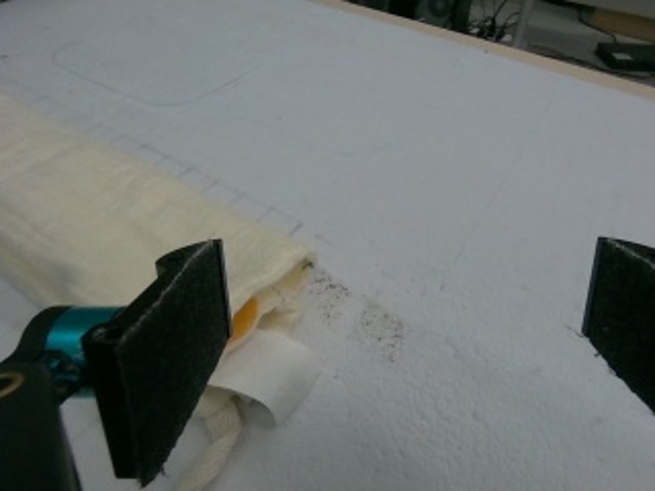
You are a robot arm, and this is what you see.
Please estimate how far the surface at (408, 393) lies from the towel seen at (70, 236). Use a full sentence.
A string stretched from the surface at (408, 393) to the towel seen at (70, 236) would measure 0.149 m.
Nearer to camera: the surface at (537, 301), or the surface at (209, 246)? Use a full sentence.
Between the surface at (537, 301) and the surface at (209, 246), the lens is nearest to the surface at (209, 246).
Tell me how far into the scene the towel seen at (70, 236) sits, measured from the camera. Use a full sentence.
Seen from the camera, the towel seen at (70, 236) lies at a depth of 0.188 m.
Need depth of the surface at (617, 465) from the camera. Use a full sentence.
Looking through the camera, the surface at (617, 465) is about 0.146 m away.
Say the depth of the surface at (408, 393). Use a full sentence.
The distance from the camera to the surface at (408, 393) is 0.165 m.
